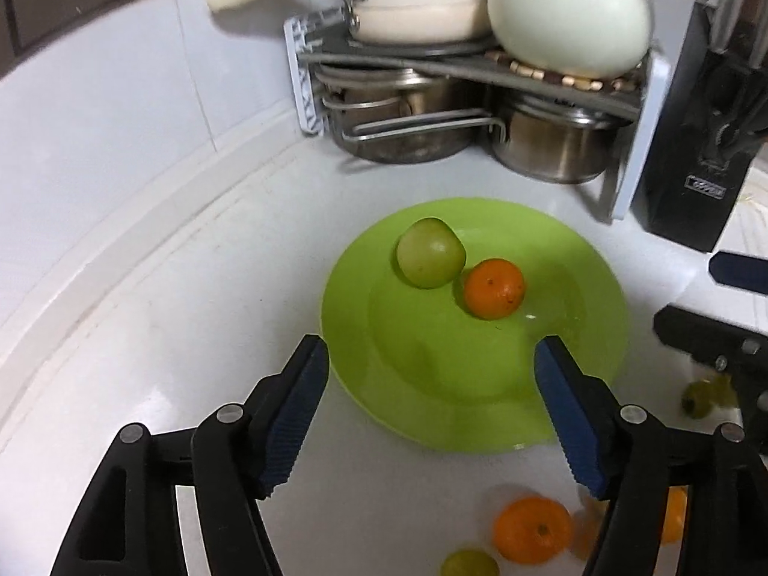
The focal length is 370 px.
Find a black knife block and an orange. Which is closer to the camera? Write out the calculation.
Black knife block: at (691, 192), depth ≈ 28.7 cm
Orange: at (494, 289), depth ≈ 24.4 cm
Depths: 24.4 < 28.7
Closer to the camera: orange
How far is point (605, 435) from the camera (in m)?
0.07
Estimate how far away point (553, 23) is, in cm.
24.2
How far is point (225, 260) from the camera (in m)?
0.31
